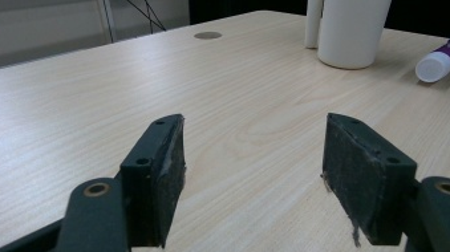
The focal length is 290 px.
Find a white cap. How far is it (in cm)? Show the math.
Location: (434, 65)
Edges: (424, 57), (442, 76)
Size in the image = √((442 - 424)² + (76 - 57)²) = 26 px
Physical size ≈ 2.6 cm
Distance = focal length · physical size / size in the image = 290 · 2.6 / 26 = 29.0 cm
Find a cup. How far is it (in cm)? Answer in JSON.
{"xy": [351, 0], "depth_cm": 30.8}
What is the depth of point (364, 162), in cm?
7.9
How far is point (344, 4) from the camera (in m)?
0.31
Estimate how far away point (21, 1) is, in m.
1.25
